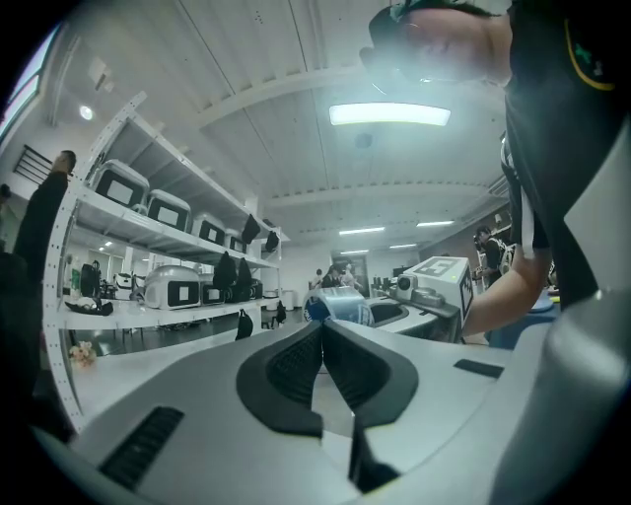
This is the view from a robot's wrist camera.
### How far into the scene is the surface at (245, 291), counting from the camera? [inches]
approximately 53.1in

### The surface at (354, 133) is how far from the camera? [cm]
approximately 152.6cm

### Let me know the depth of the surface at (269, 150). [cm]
approximately 171.6cm

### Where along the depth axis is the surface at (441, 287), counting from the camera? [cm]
approximately 15.0cm

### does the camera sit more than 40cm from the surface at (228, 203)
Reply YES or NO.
YES

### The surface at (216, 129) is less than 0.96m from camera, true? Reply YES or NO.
NO

